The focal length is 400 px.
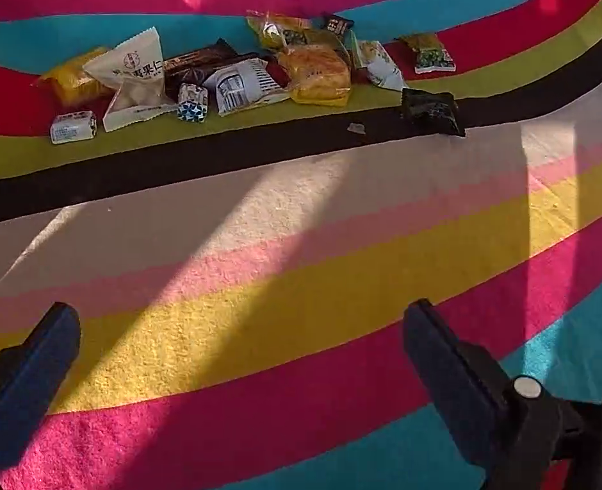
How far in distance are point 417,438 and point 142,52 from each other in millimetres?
305

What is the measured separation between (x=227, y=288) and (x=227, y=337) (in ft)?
0.09

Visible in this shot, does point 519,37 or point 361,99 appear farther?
point 519,37

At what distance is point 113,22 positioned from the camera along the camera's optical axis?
0.29m

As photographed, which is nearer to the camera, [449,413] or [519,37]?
[449,413]

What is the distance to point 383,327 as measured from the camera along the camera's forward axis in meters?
0.18

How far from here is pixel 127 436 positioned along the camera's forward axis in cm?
13.3

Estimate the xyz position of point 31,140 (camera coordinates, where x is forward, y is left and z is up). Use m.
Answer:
(0.239, 0.202, 0.074)

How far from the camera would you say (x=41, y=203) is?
0.672 feet

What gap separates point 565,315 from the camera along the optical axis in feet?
0.62

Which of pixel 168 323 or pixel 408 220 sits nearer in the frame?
pixel 168 323

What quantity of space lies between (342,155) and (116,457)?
0.22m

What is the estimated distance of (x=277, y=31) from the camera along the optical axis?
0.34 m

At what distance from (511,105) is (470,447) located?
37.2 centimetres

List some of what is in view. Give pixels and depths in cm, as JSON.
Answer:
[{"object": "striped cloth", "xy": [244, 235], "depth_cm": 20.8}]

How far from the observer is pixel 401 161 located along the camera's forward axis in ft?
0.87

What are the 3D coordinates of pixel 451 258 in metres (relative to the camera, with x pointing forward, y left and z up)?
(0.211, -0.085, -0.009)

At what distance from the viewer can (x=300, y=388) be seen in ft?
0.52
